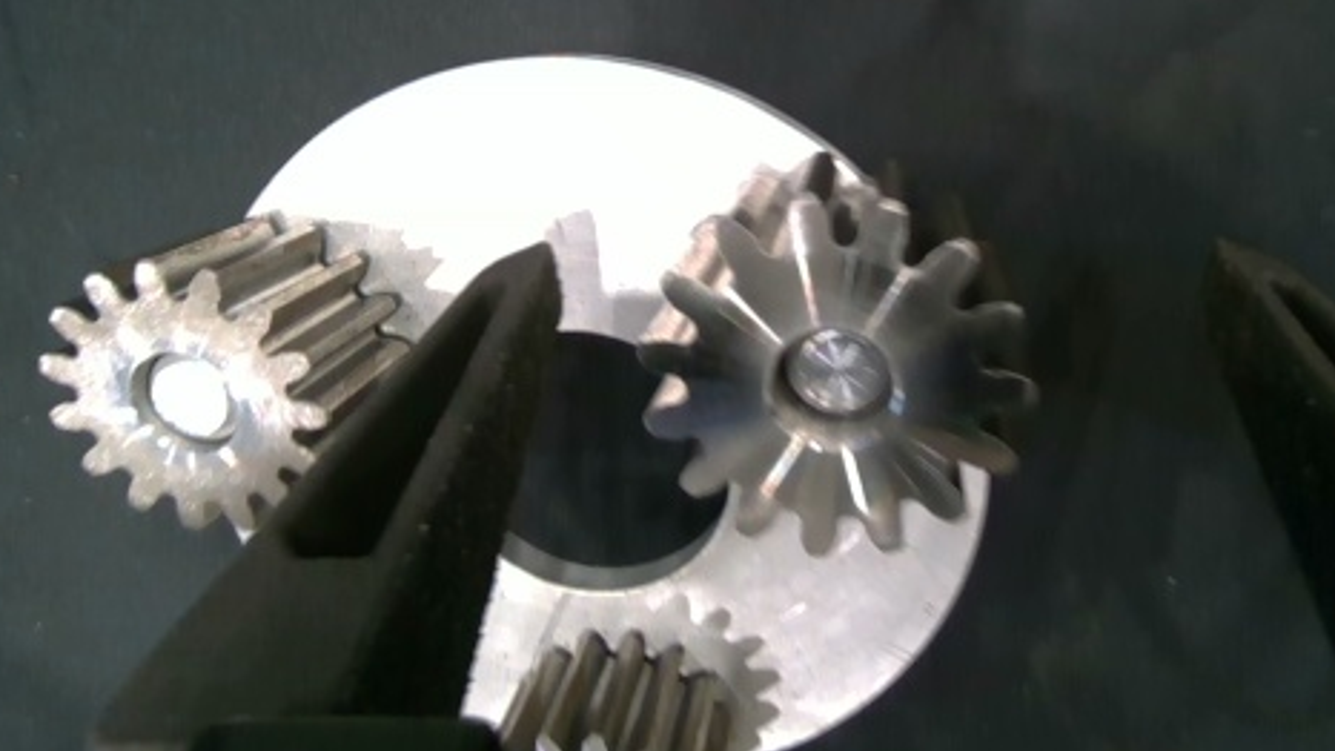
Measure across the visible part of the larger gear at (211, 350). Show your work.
Real size ≈ 4.7 cm
Endpoints: (114, 469), (313, 228)
Size in the image = sqrt((313 - 114)^2 + (469 - 228)^2) = 313 px
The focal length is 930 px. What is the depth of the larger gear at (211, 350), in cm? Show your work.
Distance from the camera = focal length * real size / size in the image = 930 * 4.7 / 313 = 14.0 cm
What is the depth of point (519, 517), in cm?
16.8
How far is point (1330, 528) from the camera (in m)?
0.095
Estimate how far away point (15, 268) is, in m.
0.162
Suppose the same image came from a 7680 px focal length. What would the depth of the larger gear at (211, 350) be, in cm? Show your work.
Distance from the camera = focal length * real size / size in the image = 7680 * 4.7 / 313 = 115.3 cm
